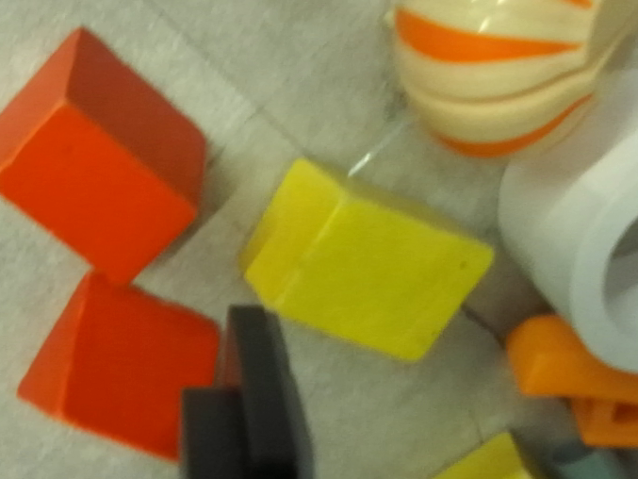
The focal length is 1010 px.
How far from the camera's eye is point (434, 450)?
0.307 metres

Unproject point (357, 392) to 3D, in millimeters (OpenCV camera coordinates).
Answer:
(10, 44, 290)

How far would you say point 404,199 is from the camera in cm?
24.8

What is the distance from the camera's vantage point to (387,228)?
0.225m

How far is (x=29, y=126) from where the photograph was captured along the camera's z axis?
0.659 feet

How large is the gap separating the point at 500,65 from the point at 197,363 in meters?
0.105

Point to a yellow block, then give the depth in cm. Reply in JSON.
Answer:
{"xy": [368, 256], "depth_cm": 22.7}

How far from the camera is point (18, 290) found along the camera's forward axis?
0.811 feet

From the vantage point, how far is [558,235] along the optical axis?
24.0cm

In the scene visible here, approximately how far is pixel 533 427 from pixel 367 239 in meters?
0.114

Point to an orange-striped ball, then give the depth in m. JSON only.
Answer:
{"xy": [517, 13], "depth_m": 0.196}

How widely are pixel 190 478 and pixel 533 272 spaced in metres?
0.157

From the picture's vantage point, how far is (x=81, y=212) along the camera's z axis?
0.208m

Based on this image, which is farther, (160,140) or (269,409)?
(160,140)

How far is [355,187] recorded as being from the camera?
0.766 feet

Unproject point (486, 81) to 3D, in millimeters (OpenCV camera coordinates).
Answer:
(30, -29, 201)

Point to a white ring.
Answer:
(582, 227)

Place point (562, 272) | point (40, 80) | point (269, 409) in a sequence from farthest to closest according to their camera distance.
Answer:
point (562, 272) → point (40, 80) → point (269, 409)

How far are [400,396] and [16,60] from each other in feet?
0.472
